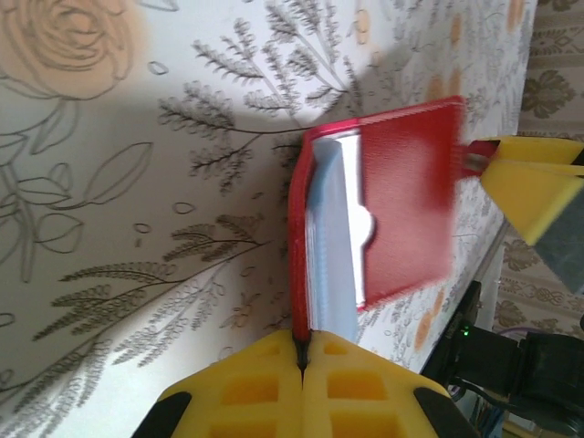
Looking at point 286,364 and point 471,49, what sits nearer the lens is point 286,364.
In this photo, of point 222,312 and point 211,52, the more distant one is point 222,312.
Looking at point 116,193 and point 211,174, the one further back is point 211,174.
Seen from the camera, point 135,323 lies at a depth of 10 cm.
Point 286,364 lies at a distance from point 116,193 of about 6 cm.
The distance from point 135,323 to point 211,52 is 8 cm.
